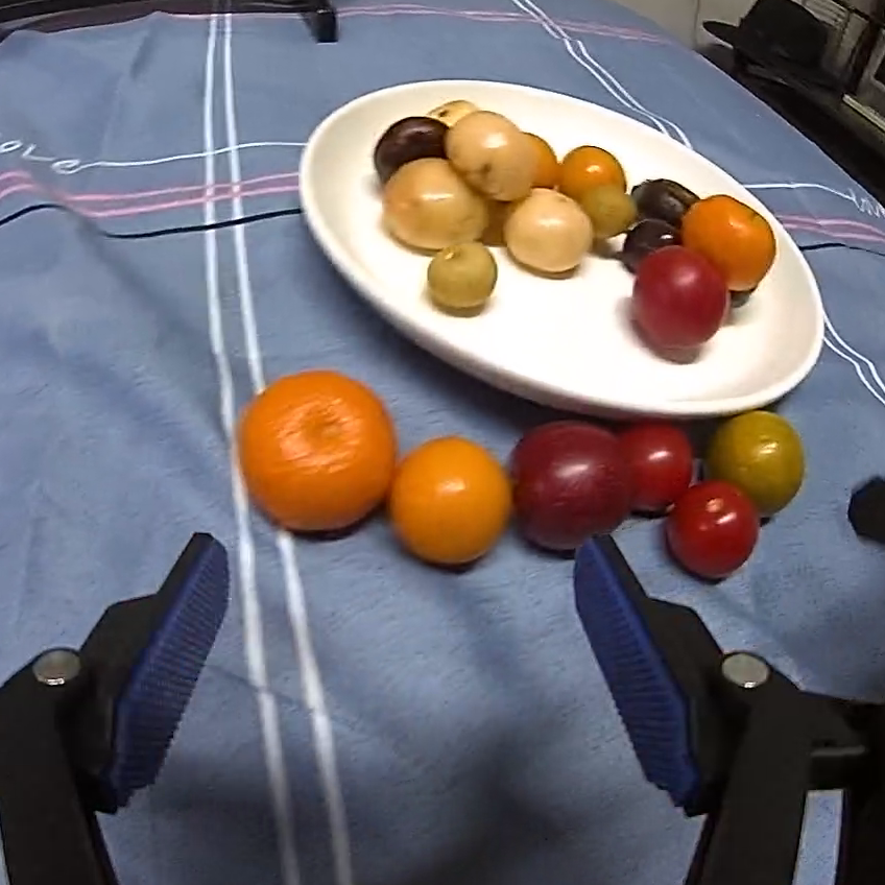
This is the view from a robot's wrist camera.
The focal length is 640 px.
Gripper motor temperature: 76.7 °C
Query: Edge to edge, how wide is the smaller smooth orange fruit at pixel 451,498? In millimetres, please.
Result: 34
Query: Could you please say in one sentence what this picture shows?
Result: A robot gripper is positioned over a blue cloth where colourful round fruits lie beside a white dish holding more small round produce.
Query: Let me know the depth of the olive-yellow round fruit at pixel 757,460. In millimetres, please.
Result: 190
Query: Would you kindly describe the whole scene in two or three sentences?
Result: A blue cloth with white, pink and black lines covers the surface, and a white oval-looking dish on it holds brown, tan, orange, olive and red round items. In front of the dish is a row of orange, red and olive-yellow fruits. Two black gripper fingers with blue ribbed pads reach in from the bottom, and dark objects are visible in the upper right background.
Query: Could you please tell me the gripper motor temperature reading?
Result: It is 76.7 °C.
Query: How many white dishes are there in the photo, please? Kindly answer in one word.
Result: One
